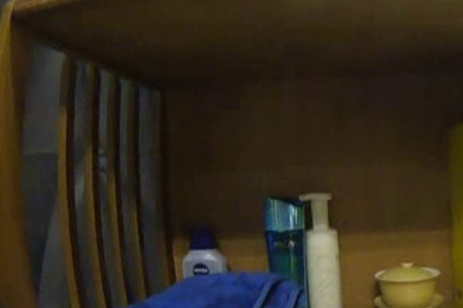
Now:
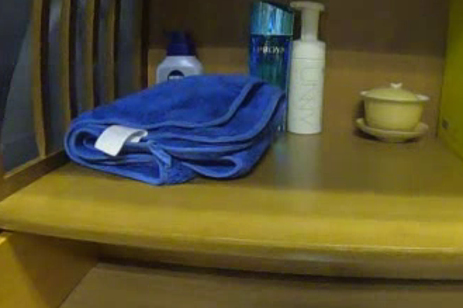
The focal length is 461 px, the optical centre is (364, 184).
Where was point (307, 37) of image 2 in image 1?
[319, 227]
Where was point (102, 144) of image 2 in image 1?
out of view
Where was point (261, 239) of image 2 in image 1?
out of view
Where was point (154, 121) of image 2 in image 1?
out of view
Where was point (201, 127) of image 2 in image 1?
out of view
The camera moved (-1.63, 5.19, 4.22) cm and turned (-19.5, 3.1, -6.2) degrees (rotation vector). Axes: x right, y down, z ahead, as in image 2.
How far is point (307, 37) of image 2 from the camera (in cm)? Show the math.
In image 1: (319, 227)
Lens distortion: too large to triangulate
Depth by eye ≈ 55.0 cm
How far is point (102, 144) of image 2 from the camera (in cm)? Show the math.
In image 1: out of view, so can't triangulate
Depth by eye ≈ 35.0 cm
